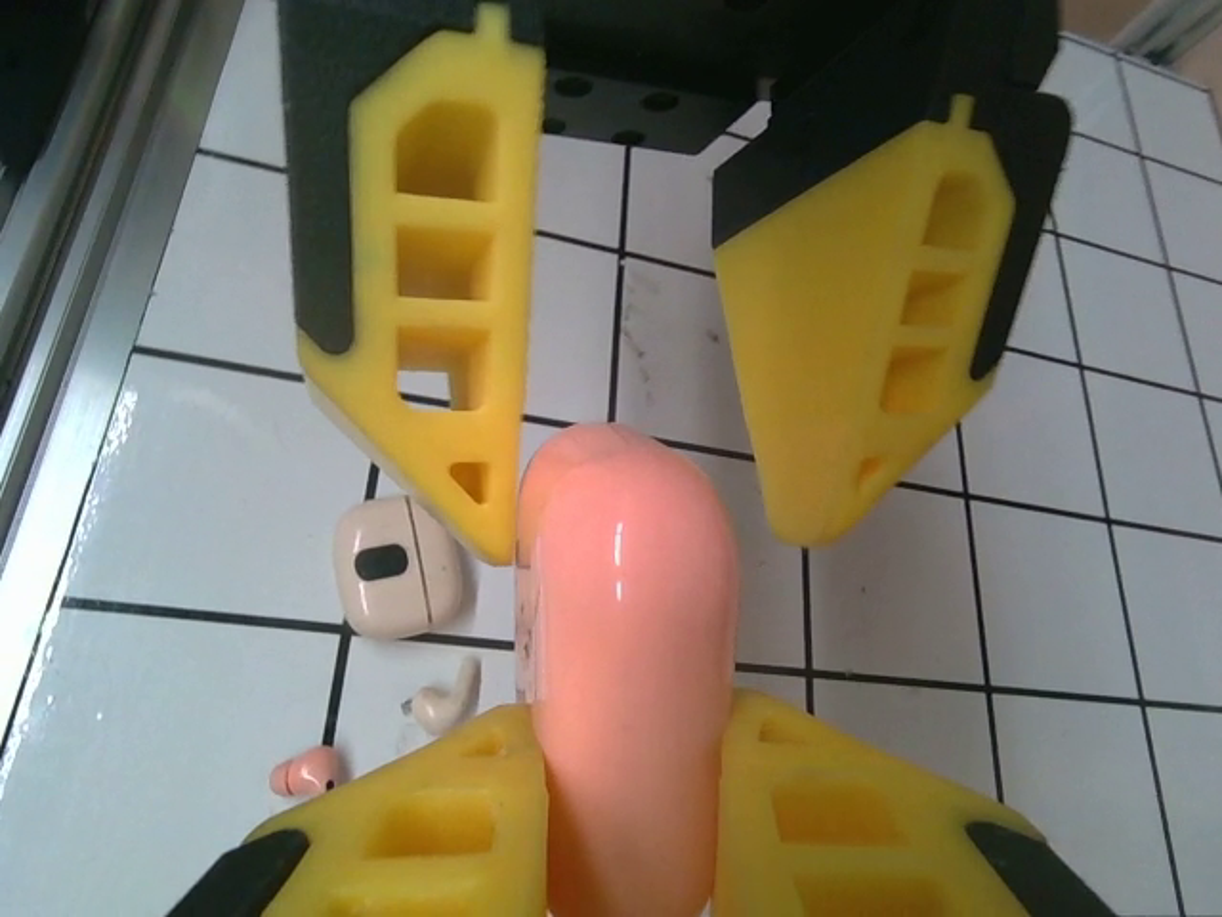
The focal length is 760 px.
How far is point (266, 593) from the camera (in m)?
0.282
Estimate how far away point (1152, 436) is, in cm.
46.3
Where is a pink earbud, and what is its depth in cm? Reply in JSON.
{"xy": [310, 774], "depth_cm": 25.7}
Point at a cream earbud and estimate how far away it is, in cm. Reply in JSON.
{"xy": [449, 702], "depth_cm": 28.6}
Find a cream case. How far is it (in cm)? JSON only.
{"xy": [398, 566], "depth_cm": 27.6}
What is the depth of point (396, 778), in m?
0.071
